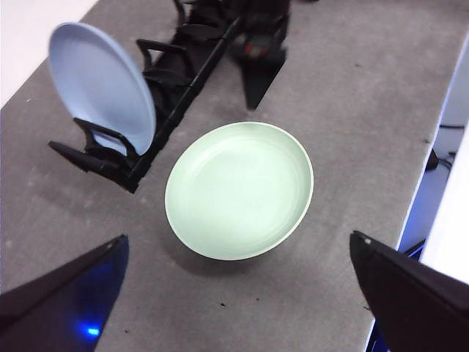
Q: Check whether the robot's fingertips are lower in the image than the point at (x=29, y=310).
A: no
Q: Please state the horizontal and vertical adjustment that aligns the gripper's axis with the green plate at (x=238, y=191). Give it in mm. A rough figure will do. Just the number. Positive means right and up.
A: (-2, -106)
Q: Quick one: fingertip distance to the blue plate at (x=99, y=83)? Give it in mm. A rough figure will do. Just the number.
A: 442
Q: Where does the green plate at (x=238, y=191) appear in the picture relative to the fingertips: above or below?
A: above
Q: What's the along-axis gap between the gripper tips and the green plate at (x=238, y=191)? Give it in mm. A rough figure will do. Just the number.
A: 303
